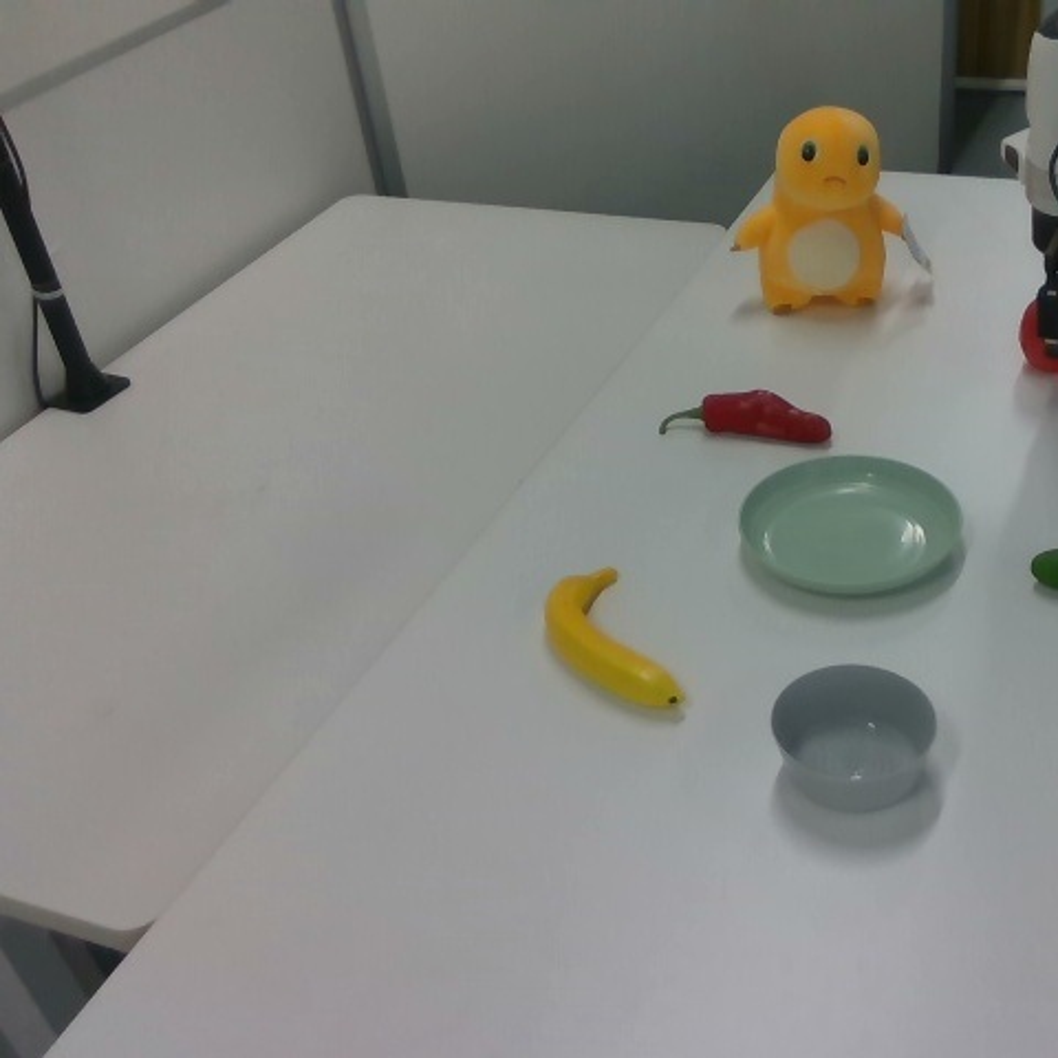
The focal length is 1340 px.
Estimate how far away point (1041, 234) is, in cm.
129.3
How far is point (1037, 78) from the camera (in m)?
1.168
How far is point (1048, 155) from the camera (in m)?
1.215
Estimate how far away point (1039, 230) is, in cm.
129.4
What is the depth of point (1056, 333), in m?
1.330
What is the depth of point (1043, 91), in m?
1.168
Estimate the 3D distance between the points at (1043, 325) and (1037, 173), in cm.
15.8
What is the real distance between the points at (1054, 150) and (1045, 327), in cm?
19.1
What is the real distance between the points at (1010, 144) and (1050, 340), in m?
0.200
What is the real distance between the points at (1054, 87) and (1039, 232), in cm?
16.9
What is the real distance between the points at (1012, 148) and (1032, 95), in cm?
10.7
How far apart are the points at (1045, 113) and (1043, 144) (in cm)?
3.6
